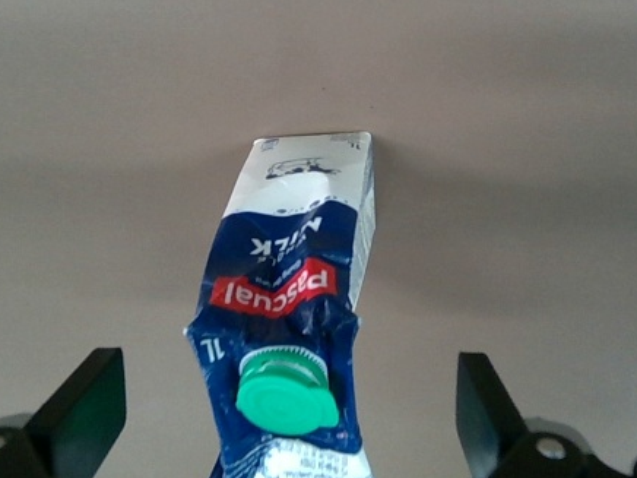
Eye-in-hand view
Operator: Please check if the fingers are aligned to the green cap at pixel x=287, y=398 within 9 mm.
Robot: nope
